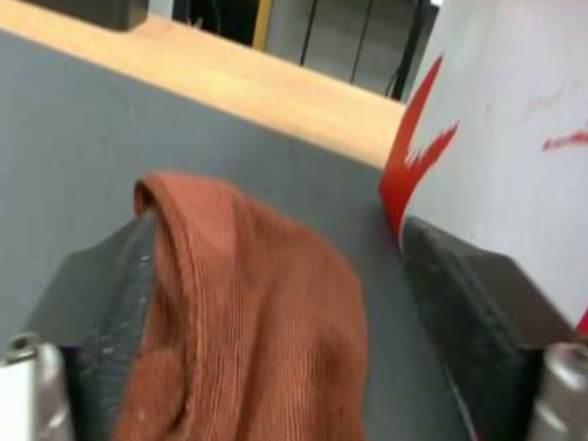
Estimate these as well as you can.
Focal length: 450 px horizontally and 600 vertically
Nearer to camera: the towel at x=249, y=335, or the spot at x=82, y=411? Answer in a sentence. -> It's the spot at x=82, y=411.
How much further from the camera does the spot at x=227, y=70 appear to be than the spot at x=277, y=366, in cm? No need to be exact. Answer in a sentence. -> I'd say 39 cm.
Looking at this photo, is the spot at x=224, y=345 or the spot at x=86, y=335 farther from where the picture was taken? Tell me briefly. -> the spot at x=224, y=345
